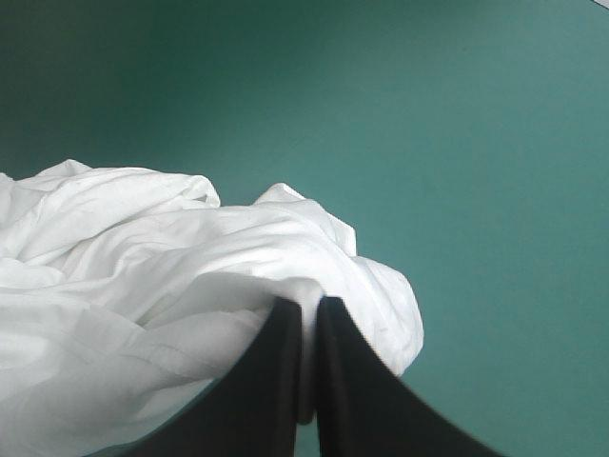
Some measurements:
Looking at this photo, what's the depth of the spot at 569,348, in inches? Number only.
15.4
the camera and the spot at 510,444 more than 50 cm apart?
no
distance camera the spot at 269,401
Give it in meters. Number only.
0.073
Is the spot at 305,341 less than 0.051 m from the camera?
no
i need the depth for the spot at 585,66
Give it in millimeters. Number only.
483
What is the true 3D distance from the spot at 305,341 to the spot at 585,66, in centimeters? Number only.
50.2
